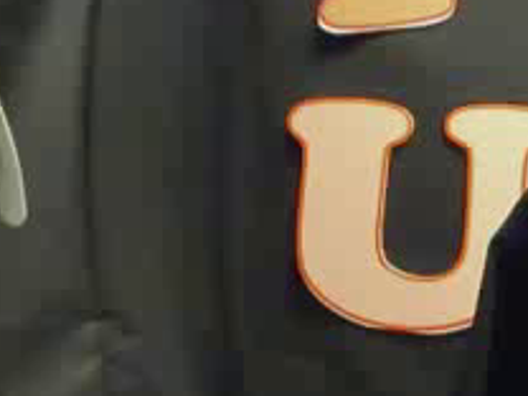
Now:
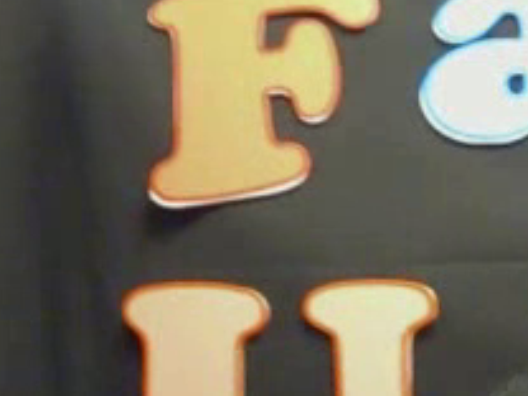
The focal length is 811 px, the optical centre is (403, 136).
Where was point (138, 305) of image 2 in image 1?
[300, 116]
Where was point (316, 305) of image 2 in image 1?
[455, 124]
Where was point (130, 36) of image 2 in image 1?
out of view
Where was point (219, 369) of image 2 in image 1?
[368, 175]
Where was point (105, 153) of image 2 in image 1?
out of view
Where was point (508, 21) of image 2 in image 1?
out of view
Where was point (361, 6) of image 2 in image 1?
out of view
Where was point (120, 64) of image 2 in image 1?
out of view
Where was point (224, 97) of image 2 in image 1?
out of view
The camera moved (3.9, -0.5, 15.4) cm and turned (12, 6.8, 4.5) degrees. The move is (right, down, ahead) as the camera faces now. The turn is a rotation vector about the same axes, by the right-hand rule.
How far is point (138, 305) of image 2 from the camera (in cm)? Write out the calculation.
Match in image 1: (300, 116)
Lens distortion: too large to triangulate
Depth ≈ 78.8 cm
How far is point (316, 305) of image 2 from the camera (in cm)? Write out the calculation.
Match in image 1: (455, 124)
Lens distortion: too large to triangulate
Depth ≈ 76.7 cm
